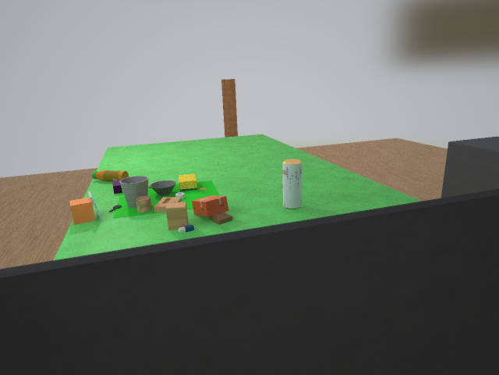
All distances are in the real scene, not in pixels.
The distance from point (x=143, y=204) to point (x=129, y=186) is 0.072 meters.
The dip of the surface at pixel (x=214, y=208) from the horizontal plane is 78°.
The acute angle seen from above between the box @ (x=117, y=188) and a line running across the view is 68°.
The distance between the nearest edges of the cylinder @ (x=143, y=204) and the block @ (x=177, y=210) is 0.122 meters.
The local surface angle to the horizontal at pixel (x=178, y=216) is 90°.
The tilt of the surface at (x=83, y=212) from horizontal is 90°.
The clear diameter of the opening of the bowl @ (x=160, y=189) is 0.077 meters.
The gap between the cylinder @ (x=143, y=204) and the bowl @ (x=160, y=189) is 0.090 meters.
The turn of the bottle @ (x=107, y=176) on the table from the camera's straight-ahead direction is 73°.
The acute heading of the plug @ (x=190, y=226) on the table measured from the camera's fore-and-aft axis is 65°.
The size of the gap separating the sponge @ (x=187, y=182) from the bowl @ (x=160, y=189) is 0.010 meters.
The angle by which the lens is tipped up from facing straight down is 73°.
